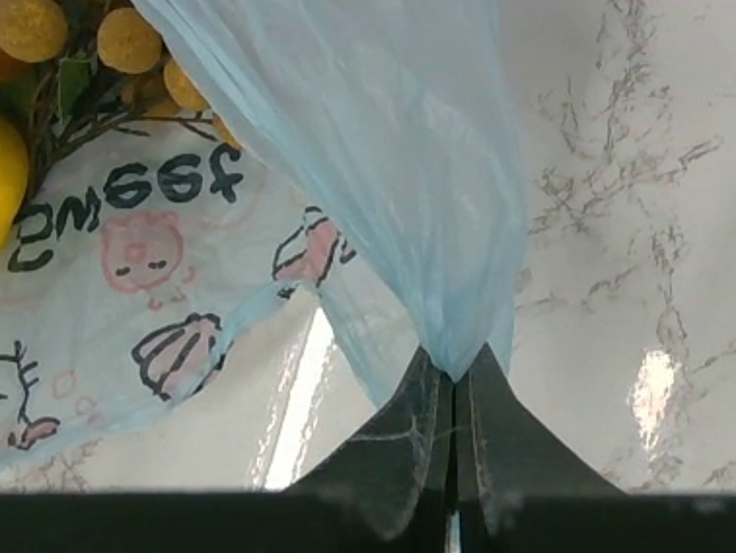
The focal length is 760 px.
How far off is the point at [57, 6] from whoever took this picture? 288 millimeters.
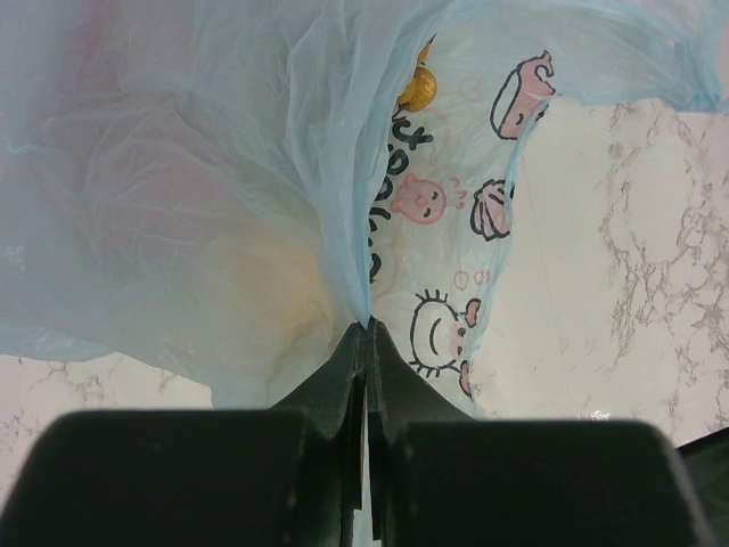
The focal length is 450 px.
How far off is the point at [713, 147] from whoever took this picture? 373 millimeters.
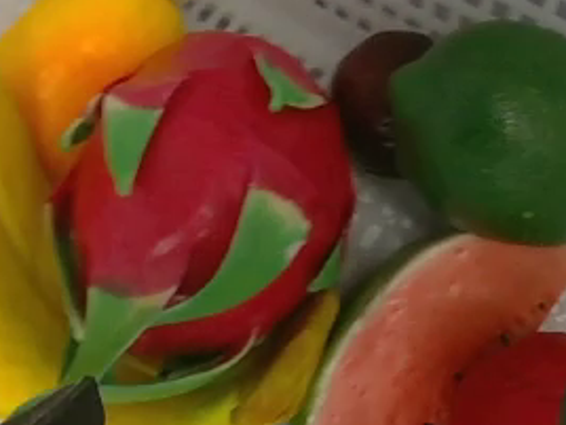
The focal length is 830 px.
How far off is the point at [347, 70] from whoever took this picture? 299 millimeters.
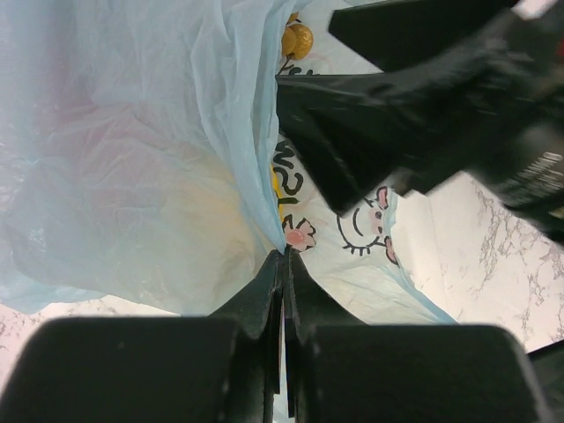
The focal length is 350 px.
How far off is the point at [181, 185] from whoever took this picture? 314 millimeters.
